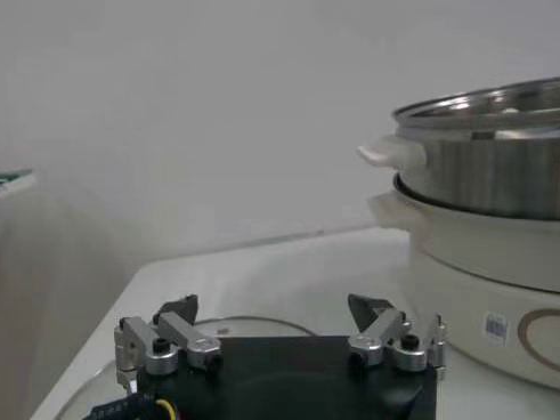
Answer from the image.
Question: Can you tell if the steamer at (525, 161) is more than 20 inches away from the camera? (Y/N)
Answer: N

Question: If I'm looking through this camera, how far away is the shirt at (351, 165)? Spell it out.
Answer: no shirt in view

